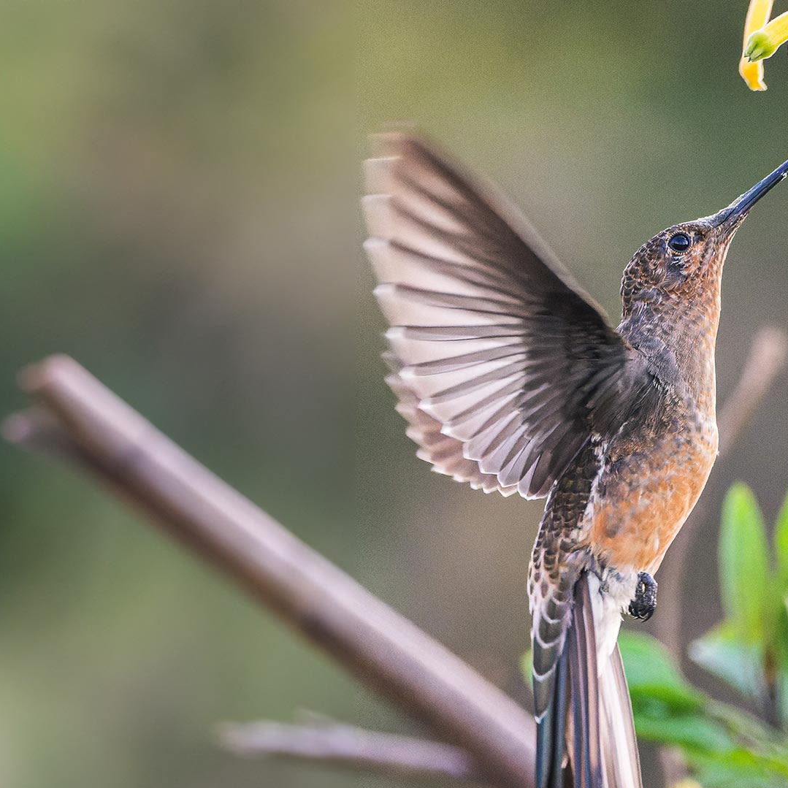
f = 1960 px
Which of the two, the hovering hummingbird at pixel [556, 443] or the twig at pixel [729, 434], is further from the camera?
The twig.
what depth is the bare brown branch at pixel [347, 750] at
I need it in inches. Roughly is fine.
Roughly 27 inches.
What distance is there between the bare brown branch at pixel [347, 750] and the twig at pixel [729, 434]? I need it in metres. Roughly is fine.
Roughly 0.18 metres.
